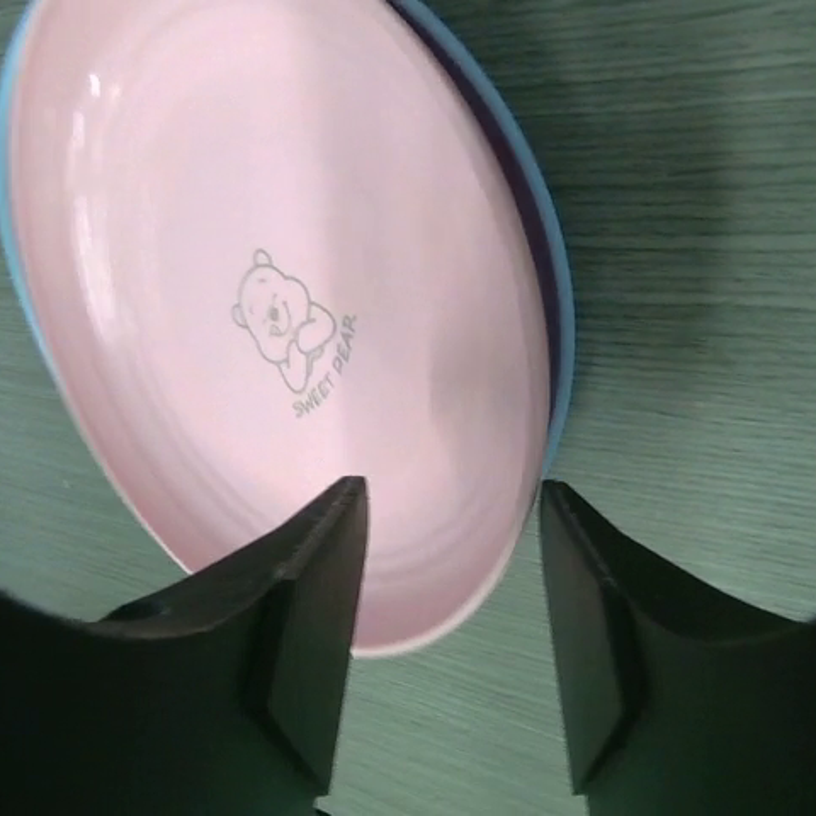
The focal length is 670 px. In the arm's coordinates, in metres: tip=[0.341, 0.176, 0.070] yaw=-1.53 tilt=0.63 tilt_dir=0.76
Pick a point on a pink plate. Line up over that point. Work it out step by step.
Pink plate: at (274, 250)
Spot straight below the gripper: (497, 440)
Gap right in the image ≈ -0.073 m
Gap up in the image ≈ 0.041 m
Image right, in the arm's axes = (cos(yaw), sin(yaw)) = (cos(-1.53), sin(-1.53)) = (0.041, -0.999)
Image up, in the arm's axes = (-sin(yaw), cos(yaw)) = (0.999, 0.041)
Move = gap right × image right + gap up × image up = -0.073 × (0.041, -0.999) + 0.041 × (0.999, 0.041) = (0.038, 0.075) m
Goal = tip + move = (0.341, 0.176) + (0.038, 0.075) = (0.379, 0.251) m
Distance to move = √(0.038² + 0.075²) = 0.084 m
Lined up before moving (within 0.02 m)? 0.084 ≥ 0.02, so no
